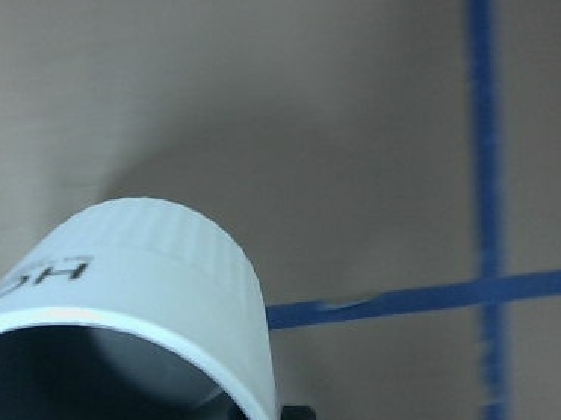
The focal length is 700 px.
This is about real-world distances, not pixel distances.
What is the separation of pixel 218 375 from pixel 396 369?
173mm

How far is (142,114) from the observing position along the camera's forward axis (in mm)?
259

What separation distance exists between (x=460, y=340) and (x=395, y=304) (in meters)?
0.03

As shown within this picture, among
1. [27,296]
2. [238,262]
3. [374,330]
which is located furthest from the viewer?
[374,330]

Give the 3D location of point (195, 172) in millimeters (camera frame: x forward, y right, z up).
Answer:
(265, -32, 14)

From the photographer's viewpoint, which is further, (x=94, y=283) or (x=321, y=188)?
(x=321, y=188)

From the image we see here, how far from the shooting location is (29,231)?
0.27m

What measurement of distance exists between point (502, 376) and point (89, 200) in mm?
177

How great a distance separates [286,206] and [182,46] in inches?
2.83

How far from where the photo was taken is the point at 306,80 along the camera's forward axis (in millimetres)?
261

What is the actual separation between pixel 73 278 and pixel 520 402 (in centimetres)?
21.9

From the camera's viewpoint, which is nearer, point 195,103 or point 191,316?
point 191,316

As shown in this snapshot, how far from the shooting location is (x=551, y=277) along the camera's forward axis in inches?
11.11

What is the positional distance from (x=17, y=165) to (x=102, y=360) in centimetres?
8.7

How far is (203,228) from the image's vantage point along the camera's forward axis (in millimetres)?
185

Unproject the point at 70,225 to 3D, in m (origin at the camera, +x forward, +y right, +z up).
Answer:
(0.177, -0.054, -0.004)

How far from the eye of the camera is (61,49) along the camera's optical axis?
9.94 inches

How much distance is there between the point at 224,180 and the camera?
266 mm

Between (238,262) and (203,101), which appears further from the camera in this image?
(203,101)

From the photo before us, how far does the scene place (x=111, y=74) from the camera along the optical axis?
25.6 centimetres

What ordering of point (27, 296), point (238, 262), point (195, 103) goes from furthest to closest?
point (195, 103)
point (238, 262)
point (27, 296)

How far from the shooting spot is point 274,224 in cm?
27.1

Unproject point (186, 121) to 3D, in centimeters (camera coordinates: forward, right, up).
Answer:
(26.1, -3.5, 3.3)
